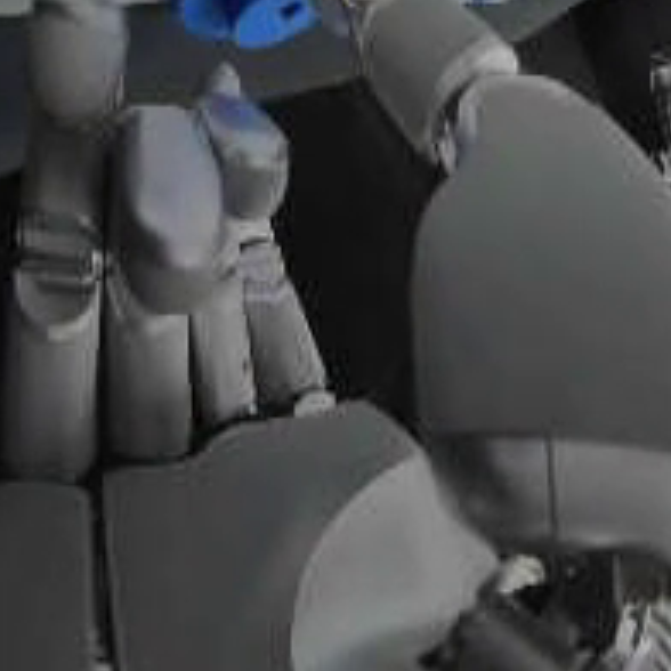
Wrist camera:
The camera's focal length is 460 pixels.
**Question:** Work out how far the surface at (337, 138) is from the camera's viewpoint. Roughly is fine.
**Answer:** about 812 mm

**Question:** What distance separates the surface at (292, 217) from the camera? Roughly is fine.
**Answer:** about 699 mm

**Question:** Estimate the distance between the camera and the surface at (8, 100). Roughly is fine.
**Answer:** about 140 mm

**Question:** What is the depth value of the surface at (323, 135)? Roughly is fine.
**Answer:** about 791 mm

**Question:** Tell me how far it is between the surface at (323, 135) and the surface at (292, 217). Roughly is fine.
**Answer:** about 174 mm

